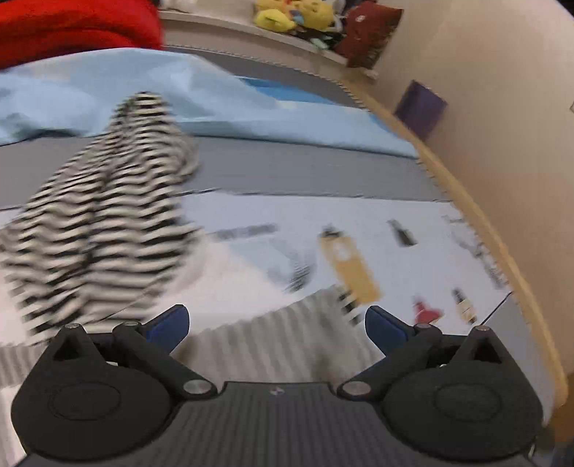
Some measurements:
What's nearer the camera in this picture, the surface at (456, 165) or the surface at (184, 113)? Answer: The surface at (184, 113).
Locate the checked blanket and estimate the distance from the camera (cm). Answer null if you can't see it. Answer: null
Locate the black-and-white striped garment with one point. Answer null if you can't see it. Answer: (103, 216)
Locate a light blue blanket and estimate the distance from the camera (cm). Answer null if you can't see it. Answer: (249, 110), 49.1 centimetres
